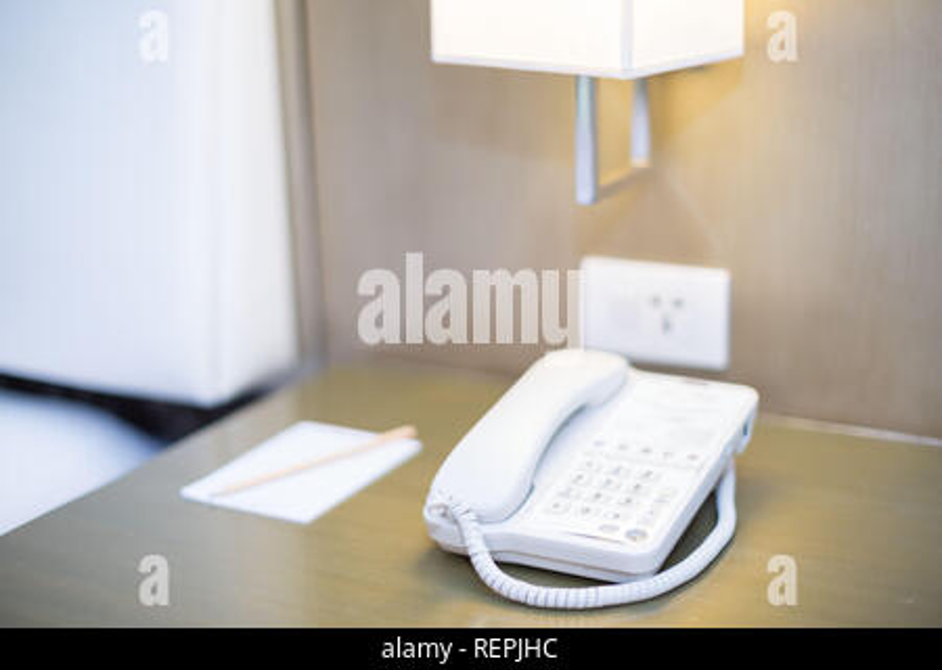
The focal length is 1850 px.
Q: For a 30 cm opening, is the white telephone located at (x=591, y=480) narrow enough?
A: yep
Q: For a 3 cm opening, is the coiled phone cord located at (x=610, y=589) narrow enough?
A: yep
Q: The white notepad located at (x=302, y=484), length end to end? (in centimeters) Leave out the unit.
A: 17.8
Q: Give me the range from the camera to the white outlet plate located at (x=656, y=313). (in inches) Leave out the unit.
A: 57.8
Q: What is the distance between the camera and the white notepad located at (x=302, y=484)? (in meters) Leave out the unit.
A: 1.359
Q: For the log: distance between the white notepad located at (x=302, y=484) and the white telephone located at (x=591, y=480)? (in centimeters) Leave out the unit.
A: 22.9
